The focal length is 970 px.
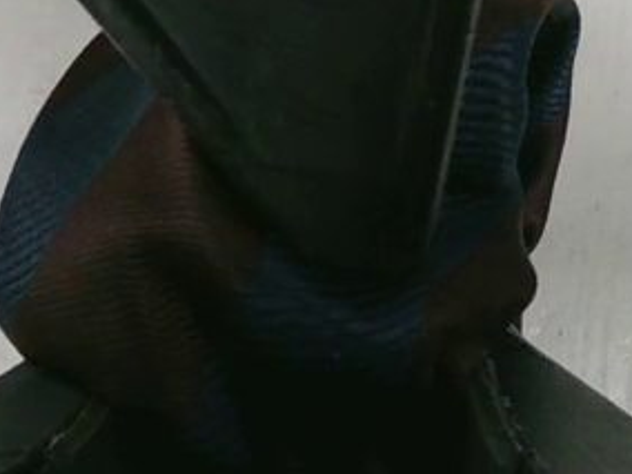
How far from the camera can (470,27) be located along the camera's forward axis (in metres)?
0.076

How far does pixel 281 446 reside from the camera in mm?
99

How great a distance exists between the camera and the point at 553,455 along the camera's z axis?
75 millimetres

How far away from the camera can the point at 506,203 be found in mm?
95

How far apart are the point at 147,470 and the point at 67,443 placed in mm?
24

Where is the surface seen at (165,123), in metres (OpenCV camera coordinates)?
(-0.014, -0.011, 0.094)

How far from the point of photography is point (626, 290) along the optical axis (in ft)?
0.514

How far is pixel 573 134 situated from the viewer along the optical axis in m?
0.161

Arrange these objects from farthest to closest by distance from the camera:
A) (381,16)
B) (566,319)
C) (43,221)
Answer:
(566,319), (43,221), (381,16)

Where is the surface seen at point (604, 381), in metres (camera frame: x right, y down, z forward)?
(0.047, 0.023, 0.155)

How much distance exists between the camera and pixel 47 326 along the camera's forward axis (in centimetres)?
9.3

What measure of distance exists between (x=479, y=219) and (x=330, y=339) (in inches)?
0.73

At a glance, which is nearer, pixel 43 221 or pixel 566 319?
pixel 43 221

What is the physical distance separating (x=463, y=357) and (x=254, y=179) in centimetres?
3.1

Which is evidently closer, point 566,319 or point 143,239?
point 143,239

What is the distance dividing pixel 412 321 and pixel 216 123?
0.026 m

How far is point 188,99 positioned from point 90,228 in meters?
0.018

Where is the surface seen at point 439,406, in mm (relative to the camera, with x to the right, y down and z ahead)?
(13, 17, 101)

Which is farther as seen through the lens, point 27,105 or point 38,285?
point 27,105

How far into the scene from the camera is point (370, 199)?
3.31 inches

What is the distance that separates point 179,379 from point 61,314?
0.042 feet

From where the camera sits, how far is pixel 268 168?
0.084 m

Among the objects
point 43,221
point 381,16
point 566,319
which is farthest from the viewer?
point 566,319
